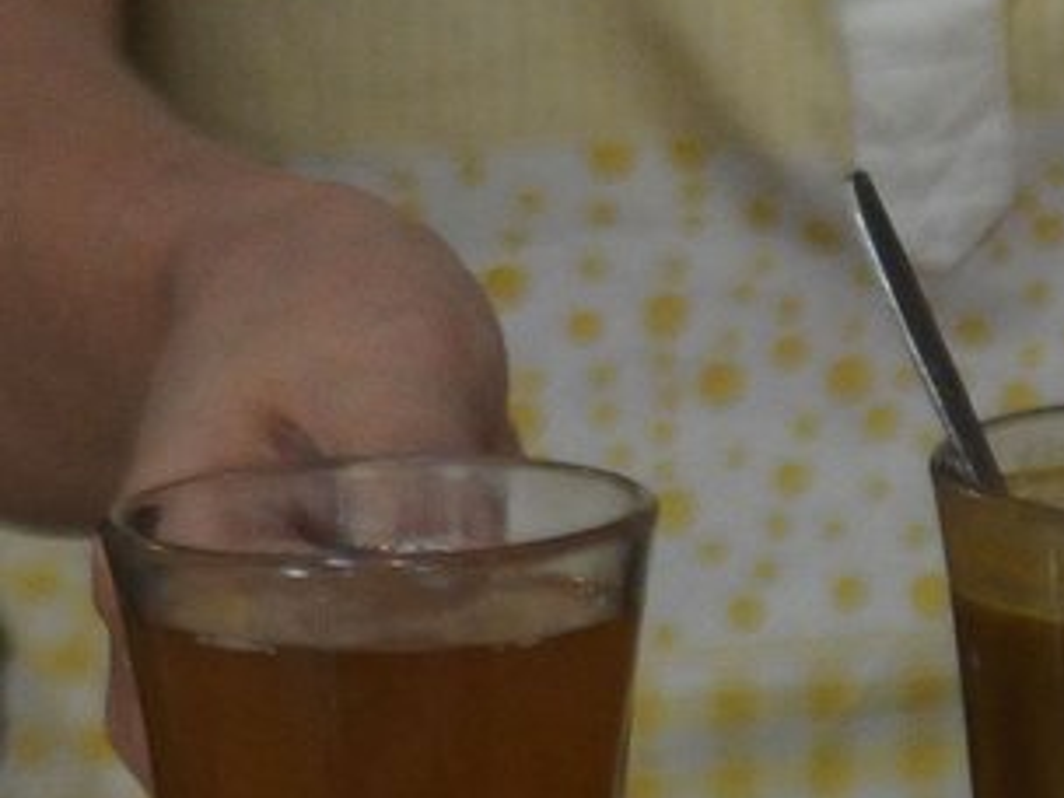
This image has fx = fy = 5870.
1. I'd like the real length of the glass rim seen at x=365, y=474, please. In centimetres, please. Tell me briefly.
Around 7.3 cm long.
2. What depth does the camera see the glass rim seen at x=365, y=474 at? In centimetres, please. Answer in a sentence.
The depth is 79.4 cm.
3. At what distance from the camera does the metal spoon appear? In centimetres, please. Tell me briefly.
Approximately 82.2 cm.
